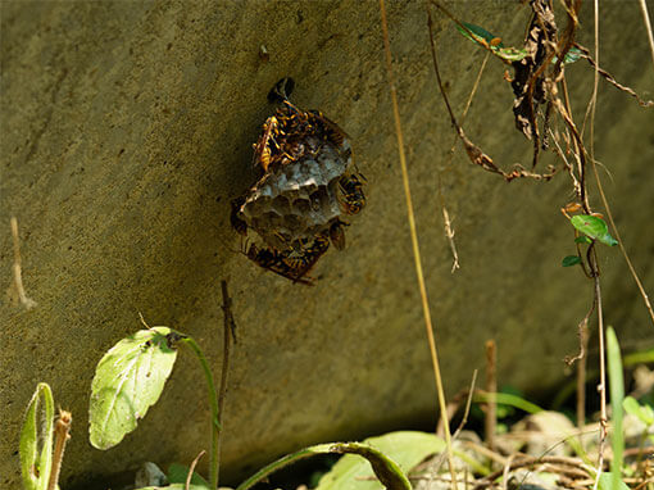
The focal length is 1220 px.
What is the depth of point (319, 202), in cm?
35.4
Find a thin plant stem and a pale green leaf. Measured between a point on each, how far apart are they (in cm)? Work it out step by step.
Thin plant stem: at (602, 375), depth ≈ 36.1 cm
Pale green leaf: at (130, 384), depth ≈ 33.5 cm
Gap in the image plane ≈ 13.4 cm
Depth gap = 36.1 - 33.5 = 2.6 cm
Straight-line distance = √(gap in the image plane² + depth gap²) = √(13.4² + 2.6²) = 13.6 cm
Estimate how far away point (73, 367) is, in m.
0.365
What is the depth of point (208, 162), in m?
0.361
